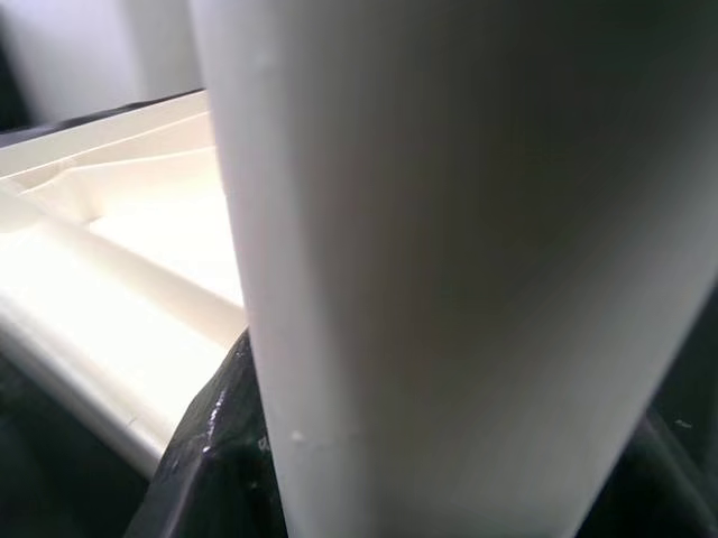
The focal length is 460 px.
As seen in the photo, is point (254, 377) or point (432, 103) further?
point (254, 377)

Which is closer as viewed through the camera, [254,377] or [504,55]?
[504,55]

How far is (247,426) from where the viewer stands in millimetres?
60

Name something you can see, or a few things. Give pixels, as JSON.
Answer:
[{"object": "leg", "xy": [471, 246]}]

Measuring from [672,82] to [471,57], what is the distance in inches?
0.79

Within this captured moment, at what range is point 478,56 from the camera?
4.2 centimetres

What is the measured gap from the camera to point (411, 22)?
0.136 feet

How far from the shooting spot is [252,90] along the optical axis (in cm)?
5.0

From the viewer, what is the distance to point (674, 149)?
0.155 ft

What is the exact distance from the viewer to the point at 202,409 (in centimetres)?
6.2

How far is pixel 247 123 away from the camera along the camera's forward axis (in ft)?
0.17

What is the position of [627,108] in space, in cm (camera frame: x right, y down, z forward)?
(2.7, -1.5, 4.5)

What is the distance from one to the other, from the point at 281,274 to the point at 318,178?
0.01 m

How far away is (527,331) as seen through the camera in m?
0.05

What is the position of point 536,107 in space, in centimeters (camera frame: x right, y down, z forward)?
(1.7, -1.5, 4.4)

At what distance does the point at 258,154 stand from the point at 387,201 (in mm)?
17

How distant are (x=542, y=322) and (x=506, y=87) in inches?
1.07
